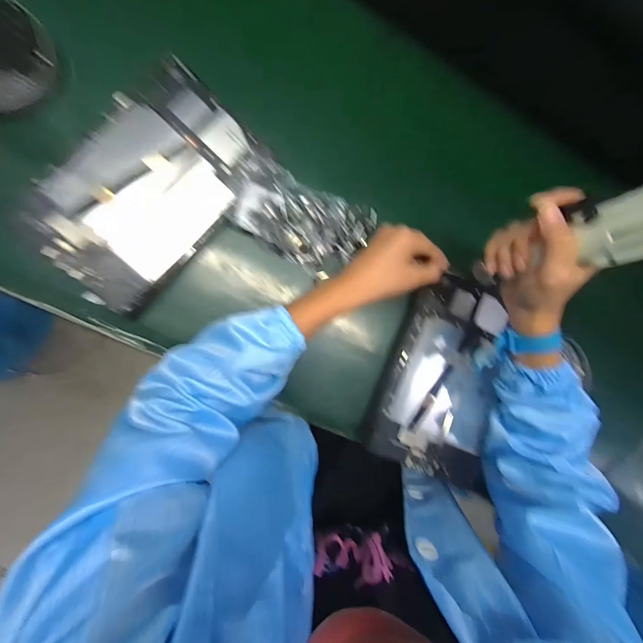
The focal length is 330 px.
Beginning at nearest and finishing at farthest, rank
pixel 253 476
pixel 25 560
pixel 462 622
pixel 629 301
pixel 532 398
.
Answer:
pixel 25 560, pixel 462 622, pixel 253 476, pixel 532 398, pixel 629 301

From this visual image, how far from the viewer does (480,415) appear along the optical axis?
1.359 ft

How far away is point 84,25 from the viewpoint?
43.6 centimetres

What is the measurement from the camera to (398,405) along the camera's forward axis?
0.395 meters

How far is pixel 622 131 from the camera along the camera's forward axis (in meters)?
0.849

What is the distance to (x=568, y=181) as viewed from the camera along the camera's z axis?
88.6 cm

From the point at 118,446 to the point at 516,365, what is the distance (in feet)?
1.275

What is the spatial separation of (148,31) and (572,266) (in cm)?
62.6

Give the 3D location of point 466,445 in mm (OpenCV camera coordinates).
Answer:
(187, 161, 426)

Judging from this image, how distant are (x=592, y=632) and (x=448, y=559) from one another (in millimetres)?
106

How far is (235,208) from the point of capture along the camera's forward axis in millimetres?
360

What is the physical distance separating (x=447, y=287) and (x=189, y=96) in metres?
0.357

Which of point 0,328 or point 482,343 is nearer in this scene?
point 482,343

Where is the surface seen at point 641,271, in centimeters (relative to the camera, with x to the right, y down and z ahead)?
(69.0, -10.8, 70.8)

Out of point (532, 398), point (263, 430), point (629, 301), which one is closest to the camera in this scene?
point (532, 398)

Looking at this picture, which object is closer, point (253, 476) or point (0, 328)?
point (253, 476)

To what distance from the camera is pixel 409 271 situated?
359 millimetres

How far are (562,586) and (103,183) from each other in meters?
0.562

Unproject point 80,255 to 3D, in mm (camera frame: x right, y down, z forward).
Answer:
(-247, -67, 336)

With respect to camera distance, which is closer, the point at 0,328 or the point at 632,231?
the point at 632,231

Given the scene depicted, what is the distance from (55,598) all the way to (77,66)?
0.592 metres

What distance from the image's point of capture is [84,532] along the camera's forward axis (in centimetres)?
21.9

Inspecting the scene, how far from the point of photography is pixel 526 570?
30.6 cm
